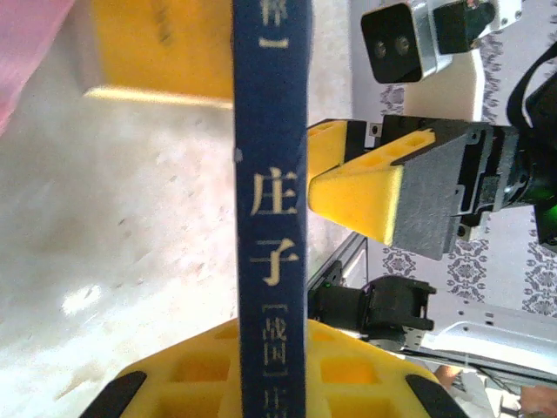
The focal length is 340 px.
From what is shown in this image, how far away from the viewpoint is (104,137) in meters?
0.193

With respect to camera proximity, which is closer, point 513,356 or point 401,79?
point 401,79

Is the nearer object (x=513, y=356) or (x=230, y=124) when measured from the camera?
(x=230, y=124)

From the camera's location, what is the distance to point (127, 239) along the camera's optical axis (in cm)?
20.9

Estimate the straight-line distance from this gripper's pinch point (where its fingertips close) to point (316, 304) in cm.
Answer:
40.2

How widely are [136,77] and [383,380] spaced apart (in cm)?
19.2

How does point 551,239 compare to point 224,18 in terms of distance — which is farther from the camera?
point 224,18

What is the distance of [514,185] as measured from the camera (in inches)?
8.19

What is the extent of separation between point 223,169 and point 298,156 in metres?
0.248

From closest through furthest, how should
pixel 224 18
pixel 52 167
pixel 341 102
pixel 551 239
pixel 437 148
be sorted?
1. pixel 437 148
2. pixel 52 167
3. pixel 551 239
4. pixel 224 18
5. pixel 341 102

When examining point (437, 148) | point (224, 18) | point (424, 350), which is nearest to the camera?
point (437, 148)

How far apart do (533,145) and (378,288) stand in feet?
0.928

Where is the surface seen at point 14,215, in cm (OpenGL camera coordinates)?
(-11.8, -0.2, -15.4)

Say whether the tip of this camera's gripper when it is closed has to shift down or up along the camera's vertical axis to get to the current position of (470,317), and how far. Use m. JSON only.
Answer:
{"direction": "down", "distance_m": 0.090}

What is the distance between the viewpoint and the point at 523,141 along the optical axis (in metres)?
0.210

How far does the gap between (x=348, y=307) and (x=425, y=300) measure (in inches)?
3.81

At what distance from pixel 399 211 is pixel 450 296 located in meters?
0.349

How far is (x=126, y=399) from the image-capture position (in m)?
0.056

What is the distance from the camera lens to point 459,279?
2.291 ft

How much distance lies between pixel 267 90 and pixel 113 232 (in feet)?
0.595

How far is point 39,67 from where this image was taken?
160 mm

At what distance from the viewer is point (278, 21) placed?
0.046 meters

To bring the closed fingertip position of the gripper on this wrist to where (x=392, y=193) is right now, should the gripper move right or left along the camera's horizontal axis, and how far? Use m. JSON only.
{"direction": "right", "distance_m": 0.047}

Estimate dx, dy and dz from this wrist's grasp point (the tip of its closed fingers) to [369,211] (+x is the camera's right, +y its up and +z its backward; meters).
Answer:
(0.040, 0.035, -0.049)

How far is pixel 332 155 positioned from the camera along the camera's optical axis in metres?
0.219

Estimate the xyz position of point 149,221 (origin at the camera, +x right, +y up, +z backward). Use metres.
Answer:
(-0.081, -0.006, -0.224)

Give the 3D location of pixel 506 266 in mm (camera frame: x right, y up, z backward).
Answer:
(448, -104, -648)
